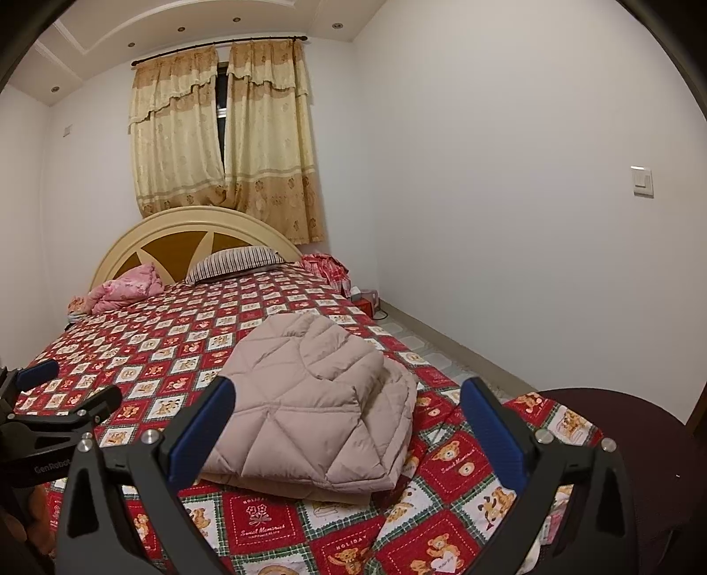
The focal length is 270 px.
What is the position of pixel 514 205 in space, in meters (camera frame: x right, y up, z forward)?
(0.718, 0.409, 0.944)

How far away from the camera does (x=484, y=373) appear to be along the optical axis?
1315 mm

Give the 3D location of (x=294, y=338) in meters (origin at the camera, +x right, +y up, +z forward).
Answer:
(-0.074, -0.052, 0.369)

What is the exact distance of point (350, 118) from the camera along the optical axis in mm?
2006

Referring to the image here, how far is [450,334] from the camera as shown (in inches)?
60.84

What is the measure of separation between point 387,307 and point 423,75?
5.773 feet

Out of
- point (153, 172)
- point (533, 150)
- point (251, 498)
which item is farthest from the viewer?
point (153, 172)

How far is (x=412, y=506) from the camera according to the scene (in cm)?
20.5

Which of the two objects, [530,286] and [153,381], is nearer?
[153,381]

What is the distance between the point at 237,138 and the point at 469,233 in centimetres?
179.6

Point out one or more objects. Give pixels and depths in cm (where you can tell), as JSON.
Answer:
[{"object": "crumpled pink blanket", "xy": [126, 288], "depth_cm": 111.7}, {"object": "cream arched wooden headboard", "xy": [186, 228], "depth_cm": 170.3}, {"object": "white wall switch", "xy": [642, 180]}, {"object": "folded beige quilted puffer jacket", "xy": [316, 409], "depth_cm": 25.2}, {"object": "striped pillow", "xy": [234, 263], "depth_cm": 152.6}]

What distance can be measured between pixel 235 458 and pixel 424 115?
172.9cm

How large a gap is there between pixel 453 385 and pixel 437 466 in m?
0.214

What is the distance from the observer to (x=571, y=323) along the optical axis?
0.795 meters

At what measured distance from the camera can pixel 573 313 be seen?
780 mm

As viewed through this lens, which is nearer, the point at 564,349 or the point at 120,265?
the point at 564,349

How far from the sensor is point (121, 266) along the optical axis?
1480mm

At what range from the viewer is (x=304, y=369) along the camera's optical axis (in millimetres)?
303
